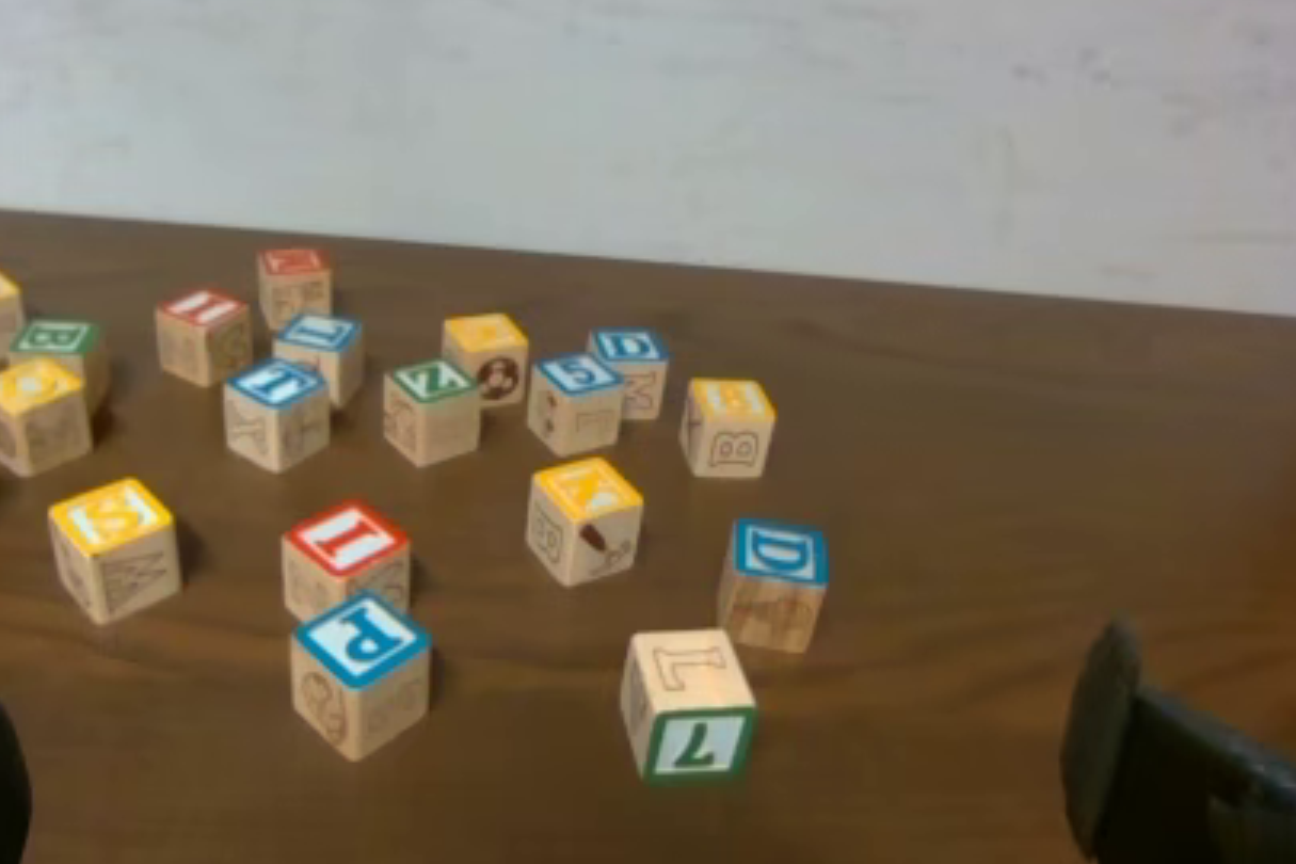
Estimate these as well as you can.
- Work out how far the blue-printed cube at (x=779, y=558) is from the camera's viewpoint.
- 345 mm
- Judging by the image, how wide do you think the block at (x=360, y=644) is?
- 41 mm
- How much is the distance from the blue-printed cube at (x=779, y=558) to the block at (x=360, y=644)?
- 141 mm
